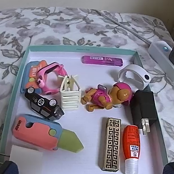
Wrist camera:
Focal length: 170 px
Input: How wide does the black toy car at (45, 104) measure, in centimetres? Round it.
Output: 3cm
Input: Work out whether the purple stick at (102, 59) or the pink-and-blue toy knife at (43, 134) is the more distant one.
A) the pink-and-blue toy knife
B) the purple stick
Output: B
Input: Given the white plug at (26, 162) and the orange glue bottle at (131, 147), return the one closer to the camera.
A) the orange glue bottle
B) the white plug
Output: B
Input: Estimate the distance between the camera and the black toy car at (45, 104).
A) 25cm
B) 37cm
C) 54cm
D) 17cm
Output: A
